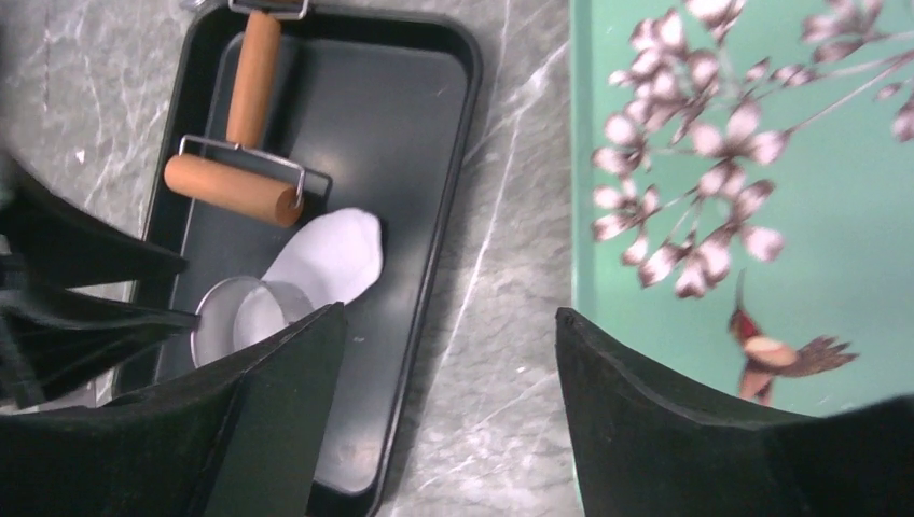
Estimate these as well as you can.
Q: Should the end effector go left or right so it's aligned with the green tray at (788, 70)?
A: right
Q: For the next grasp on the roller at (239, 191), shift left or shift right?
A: left
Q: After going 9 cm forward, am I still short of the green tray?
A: yes
